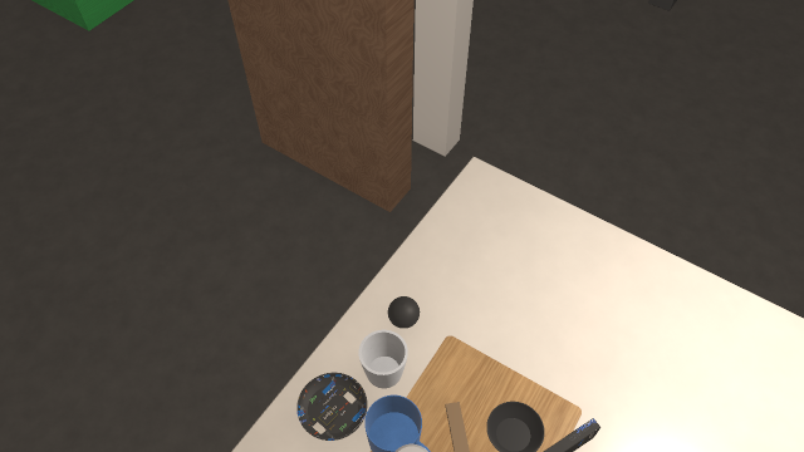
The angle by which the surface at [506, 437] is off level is 1 deg.
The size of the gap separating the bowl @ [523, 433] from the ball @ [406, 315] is 0.176 meters.
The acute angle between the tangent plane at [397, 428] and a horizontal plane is 0 deg.
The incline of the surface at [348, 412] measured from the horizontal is 0 deg.
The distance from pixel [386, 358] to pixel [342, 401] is 0.092 meters.
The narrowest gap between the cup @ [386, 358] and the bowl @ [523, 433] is 0.136 meters.
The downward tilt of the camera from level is 54 deg.
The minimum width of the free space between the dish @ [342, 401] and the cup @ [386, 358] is 0.014 meters.
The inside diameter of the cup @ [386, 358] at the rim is 0.062 meters.
